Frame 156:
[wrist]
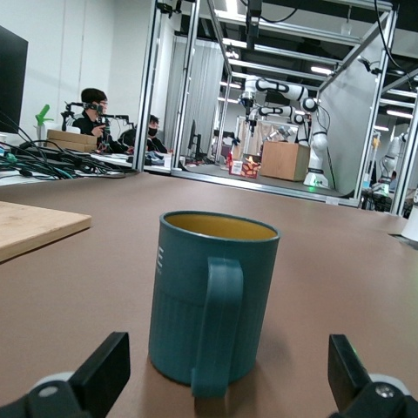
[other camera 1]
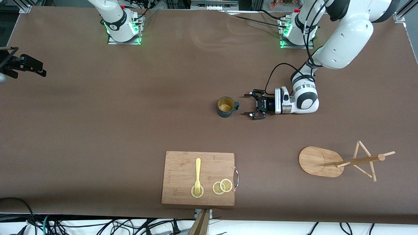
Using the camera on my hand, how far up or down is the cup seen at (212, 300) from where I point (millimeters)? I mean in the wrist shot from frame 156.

Looks like 18 mm up.

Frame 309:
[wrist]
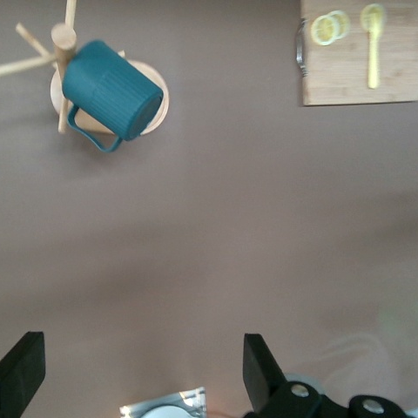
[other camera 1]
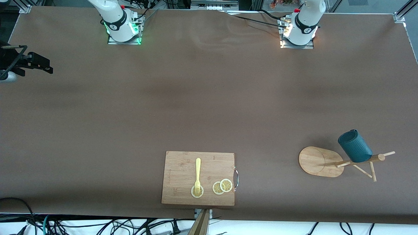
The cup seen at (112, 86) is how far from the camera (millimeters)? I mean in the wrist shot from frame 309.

Maybe 380 mm.

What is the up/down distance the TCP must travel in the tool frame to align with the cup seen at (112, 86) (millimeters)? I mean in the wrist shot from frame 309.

Offset is 185 mm up.

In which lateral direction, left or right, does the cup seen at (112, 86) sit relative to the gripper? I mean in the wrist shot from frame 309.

left

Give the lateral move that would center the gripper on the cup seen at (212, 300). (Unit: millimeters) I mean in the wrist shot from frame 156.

For the cup seen at (212, 300): 9 mm to the left.

